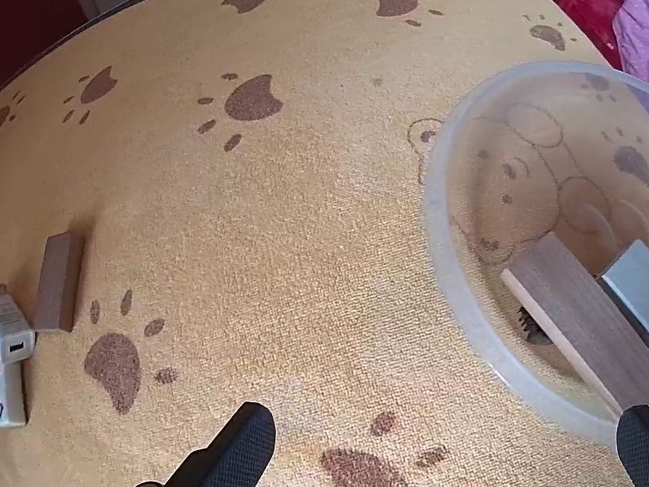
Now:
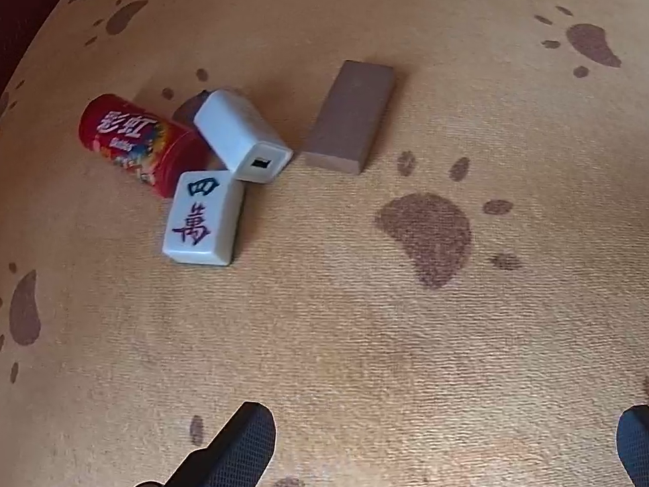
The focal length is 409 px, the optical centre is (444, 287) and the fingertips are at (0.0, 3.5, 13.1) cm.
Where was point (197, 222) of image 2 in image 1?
out of view
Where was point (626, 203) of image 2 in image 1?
[271, 272]
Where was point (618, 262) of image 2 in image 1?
[266, 341]
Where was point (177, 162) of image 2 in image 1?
out of view
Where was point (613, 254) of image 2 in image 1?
[259, 336]
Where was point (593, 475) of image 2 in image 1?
out of view
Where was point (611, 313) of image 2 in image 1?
[265, 398]
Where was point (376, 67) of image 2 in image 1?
[64, 236]
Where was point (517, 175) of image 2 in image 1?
[166, 289]
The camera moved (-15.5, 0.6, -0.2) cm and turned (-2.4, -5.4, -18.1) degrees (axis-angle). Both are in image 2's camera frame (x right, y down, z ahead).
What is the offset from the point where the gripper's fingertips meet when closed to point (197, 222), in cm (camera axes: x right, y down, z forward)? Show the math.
In image 1: out of view, so can't triangulate
Estimated depth: about 14.8 cm
Right of the camera: about -10.4 cm
Down from the camera: about -2.7 cm
From the fingertips = (right, down, depth) - fingertips = (-10.4, -2.7, 14.8) - (0.0, 3.5, 13.1) = (-10.4, -6.2, 1.7) cm
If I closed now, would that point be between the fingertips? no
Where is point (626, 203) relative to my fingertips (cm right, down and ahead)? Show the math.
In image 1: (271, 272)
Lens distortion: too large to triangulate
Estimated depth: about 19.7 cm
Right of the camera: about 9.6 cm
Down from the camera: about -4.4 cm
From the fingertips = (right, down, depth) - fingertips = (9.6, -4.4, 19.7) - (0.0, 3.5, 13.1) = (9.6, -7.9, 6.6) cm
If I closed now, would that point be between the fingertips? no
